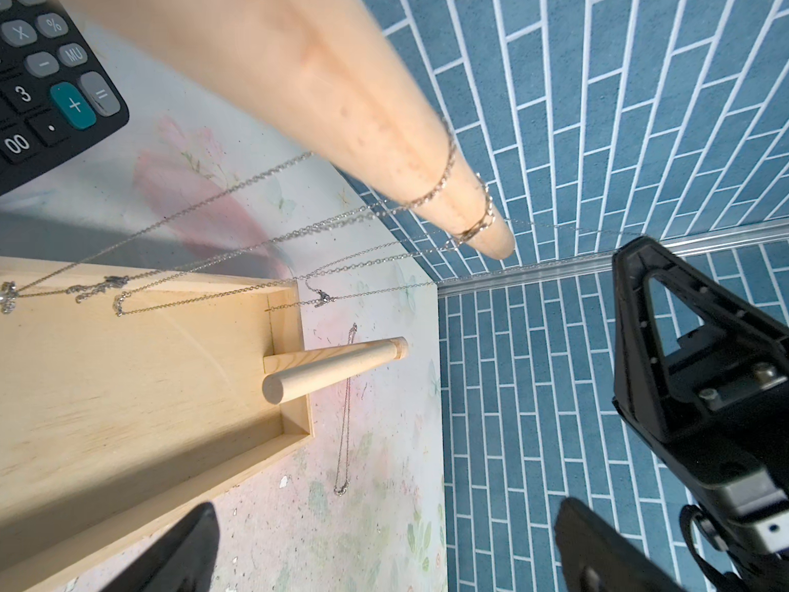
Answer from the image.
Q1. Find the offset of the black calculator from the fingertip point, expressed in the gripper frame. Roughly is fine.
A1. Left 20 centimetres, up 10 centimetres, forward 15 centimetres

